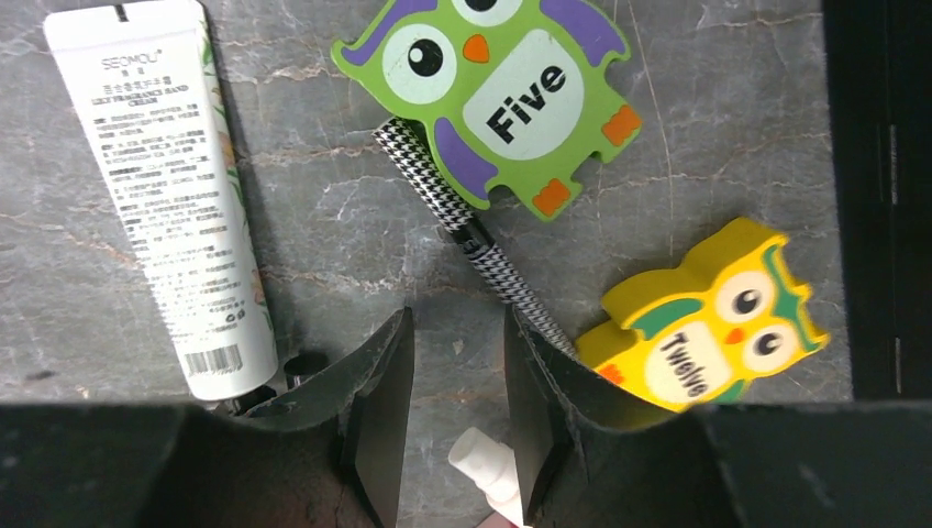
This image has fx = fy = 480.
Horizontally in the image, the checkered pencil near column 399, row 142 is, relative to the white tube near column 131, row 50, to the right.
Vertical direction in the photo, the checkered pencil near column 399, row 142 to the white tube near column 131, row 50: up.
